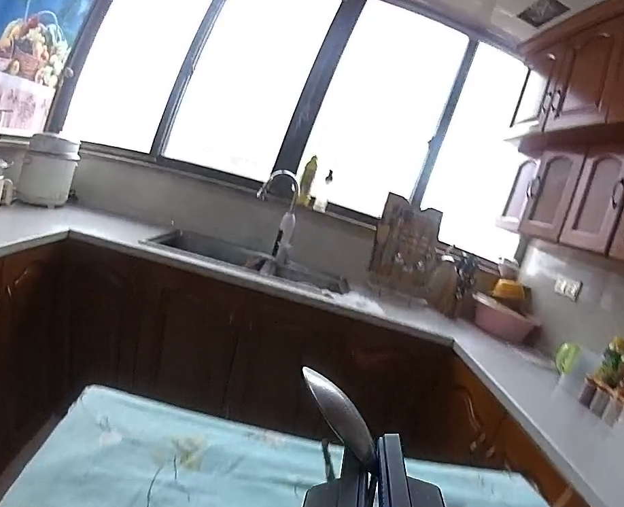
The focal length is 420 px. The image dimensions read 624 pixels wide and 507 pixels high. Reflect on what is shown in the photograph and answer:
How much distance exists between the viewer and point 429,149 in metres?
2.03

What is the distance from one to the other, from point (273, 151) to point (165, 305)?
100.4 centimetres

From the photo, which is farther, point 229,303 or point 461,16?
point 461,16

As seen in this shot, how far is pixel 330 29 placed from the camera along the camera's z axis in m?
1.94

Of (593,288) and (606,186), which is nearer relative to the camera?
(606,186)

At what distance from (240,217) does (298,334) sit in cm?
73.3

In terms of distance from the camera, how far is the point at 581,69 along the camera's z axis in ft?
4.23

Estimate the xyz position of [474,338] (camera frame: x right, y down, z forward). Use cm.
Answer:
(61.3, 31.1, 147.2)

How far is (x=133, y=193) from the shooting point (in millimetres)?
1870

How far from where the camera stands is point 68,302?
4.317ft

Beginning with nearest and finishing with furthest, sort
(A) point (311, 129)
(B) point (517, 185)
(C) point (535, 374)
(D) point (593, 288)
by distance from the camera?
1. (C) point (535, 374)
2. (D) point (593, 288)
3. (B) point (517, 185)
4. (A) point (311, 129)

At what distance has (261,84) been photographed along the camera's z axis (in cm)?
198.6

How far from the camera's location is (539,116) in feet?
5.06

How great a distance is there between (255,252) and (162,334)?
64.8 cm

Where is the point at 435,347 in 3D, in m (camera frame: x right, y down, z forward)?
(0.425, 0.320, 1.376)

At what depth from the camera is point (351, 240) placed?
189.8 cm

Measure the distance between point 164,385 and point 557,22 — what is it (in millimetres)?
2224

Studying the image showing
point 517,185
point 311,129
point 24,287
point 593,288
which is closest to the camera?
point 24,287

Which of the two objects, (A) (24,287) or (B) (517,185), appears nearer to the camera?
(A) (24,287)

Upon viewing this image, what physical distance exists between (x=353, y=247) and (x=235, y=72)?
1.08 metres

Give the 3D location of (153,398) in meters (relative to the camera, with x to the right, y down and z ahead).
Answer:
(-0.590, 0.493, 1.378)

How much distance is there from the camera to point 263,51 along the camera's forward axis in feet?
6.44

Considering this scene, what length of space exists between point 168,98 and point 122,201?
0.56 m
